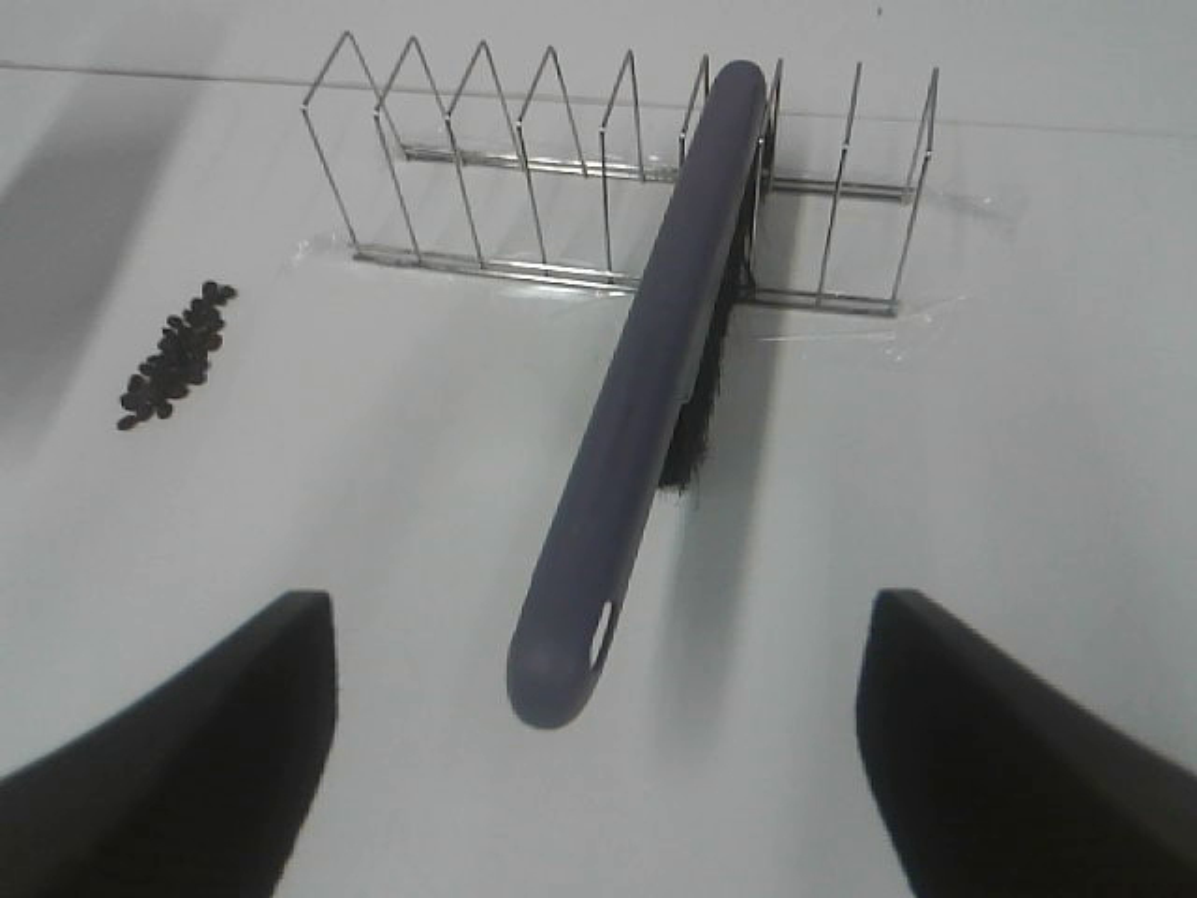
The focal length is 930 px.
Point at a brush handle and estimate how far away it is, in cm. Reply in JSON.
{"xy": [591, 543], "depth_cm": 29.2}
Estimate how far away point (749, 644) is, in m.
0.402
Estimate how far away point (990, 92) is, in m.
0.563
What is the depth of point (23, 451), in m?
0.481
